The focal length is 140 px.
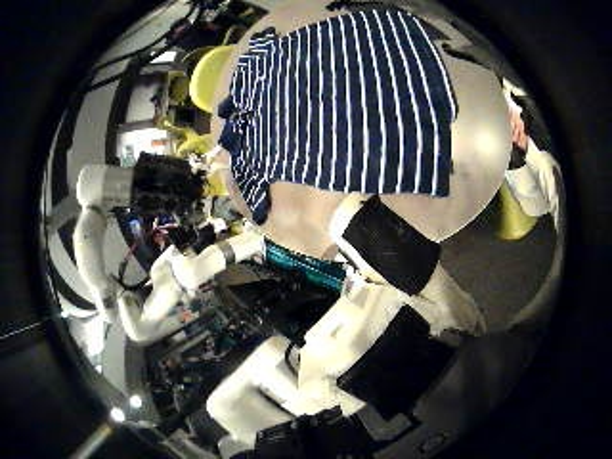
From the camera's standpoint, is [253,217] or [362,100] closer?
[362,100]

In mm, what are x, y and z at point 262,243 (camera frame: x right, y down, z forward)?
(-149, 71, 551)

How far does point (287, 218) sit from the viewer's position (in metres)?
0.363

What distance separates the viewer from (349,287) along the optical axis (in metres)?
0.370

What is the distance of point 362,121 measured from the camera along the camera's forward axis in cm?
19.8

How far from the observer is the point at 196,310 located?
3477 millimetres

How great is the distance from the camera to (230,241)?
0.481m

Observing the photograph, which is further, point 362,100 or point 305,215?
point 305,215

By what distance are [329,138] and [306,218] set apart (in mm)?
176

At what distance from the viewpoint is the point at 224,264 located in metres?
0.441

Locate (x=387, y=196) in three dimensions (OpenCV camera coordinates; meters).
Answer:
(0.145, -0.050, 0.218)

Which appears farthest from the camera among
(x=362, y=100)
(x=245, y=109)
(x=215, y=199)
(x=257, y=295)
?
(x=215, y=199)

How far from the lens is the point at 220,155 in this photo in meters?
0.478

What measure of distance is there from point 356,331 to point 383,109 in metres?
0.387

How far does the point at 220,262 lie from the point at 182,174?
31.5 centimetres

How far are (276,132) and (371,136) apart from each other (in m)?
0.217

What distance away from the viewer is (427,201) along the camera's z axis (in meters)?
0.180

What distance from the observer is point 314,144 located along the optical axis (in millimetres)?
262

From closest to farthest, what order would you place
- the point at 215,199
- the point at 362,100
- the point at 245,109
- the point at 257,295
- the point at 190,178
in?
the point at 362,100 < the point at 190,178 < the point at 245,109 < the point at 257,295 < the point at 215,199

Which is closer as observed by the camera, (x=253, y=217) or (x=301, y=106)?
(x=301, y=106)

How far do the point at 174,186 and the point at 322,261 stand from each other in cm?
40.6

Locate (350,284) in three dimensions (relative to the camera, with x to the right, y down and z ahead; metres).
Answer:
(0.135, 0.158, 0.362)

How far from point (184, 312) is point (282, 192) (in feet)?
17.412
